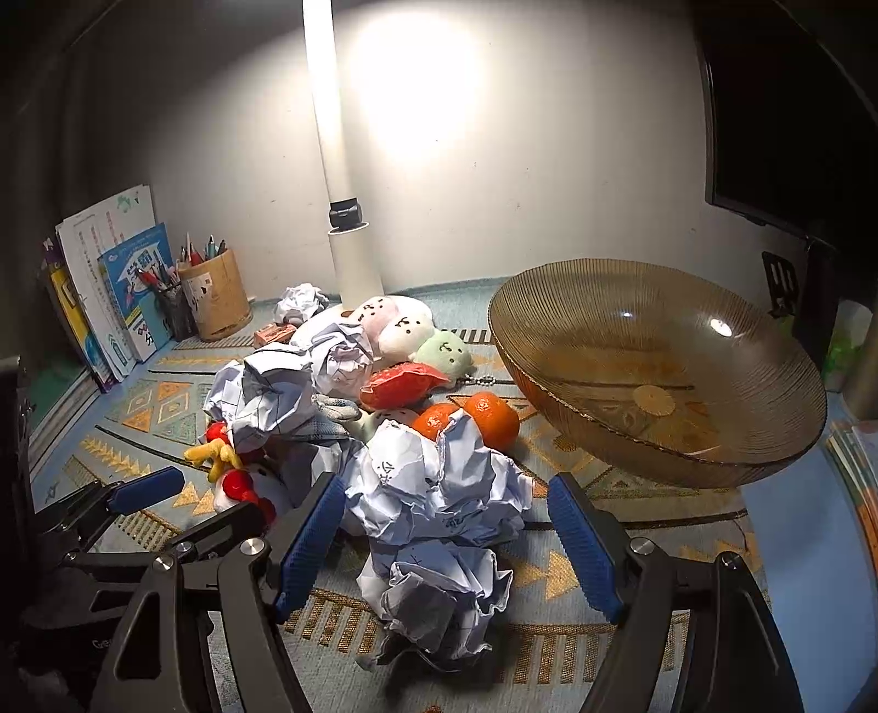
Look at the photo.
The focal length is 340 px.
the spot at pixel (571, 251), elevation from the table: 6.5 centimetres
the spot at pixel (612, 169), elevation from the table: 16.9 centimetres
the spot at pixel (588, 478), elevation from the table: 0.0 centimetres
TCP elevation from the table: 6.2 centimetres
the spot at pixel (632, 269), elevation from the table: 6.7 centimetres
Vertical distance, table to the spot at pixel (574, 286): 5.0 centimetres
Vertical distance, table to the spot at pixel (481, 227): 9.1 centimetres
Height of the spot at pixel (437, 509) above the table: 6.4 centimetres
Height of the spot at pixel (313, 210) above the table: 13.8 centimetres
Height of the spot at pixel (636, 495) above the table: 0.0 centimetres
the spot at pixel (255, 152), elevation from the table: 24.8 centimetres
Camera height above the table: 17.0 centimetres
